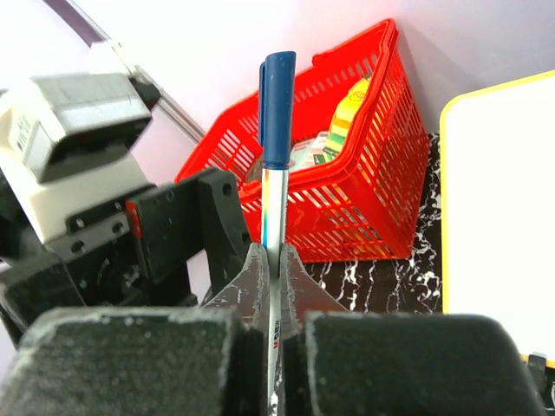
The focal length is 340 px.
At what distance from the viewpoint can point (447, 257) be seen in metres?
0.382

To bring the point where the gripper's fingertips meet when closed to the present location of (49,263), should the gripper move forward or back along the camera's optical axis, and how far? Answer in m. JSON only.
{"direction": "back", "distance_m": 0.020}

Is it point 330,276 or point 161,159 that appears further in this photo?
point 161,159

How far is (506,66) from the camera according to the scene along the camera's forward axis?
51.6 centimetres

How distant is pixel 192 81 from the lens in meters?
0.769

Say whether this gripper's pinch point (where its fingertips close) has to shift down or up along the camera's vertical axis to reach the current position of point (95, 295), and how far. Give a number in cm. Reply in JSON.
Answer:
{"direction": "down", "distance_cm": 2.1}

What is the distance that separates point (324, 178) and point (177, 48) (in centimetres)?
52.7

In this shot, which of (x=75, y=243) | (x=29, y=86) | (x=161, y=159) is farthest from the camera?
(x=161, y=159)

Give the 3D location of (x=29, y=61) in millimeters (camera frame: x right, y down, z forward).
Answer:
(-495, -296, 663)

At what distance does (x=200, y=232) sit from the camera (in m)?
0.203

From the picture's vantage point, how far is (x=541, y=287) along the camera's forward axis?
31.9cm

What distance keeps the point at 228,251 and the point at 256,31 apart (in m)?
0.551

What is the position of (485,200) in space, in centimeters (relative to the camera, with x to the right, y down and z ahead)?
(21.6, -1.2, 35.7)

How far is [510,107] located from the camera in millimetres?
343

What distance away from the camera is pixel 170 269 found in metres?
0.189

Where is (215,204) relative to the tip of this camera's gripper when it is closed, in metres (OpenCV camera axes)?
(-0.034, -0.023, 0.038)

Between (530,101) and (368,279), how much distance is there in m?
0.321

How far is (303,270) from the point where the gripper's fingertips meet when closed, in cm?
3.8

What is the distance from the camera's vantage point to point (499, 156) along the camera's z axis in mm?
348

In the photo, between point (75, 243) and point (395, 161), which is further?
point (395, 161)

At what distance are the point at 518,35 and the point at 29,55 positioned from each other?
85.6 centimetres

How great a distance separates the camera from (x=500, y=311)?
0.342 m

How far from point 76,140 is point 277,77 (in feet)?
0.261

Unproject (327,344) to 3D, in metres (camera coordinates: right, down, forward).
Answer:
(0.004, 0.013, 0.032)

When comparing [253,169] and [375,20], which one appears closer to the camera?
[375,20]

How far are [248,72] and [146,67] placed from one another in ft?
0.870

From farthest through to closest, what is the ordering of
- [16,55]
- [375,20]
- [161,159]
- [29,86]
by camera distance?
[161,159]
[16,55]
[375,20]
[29,86]
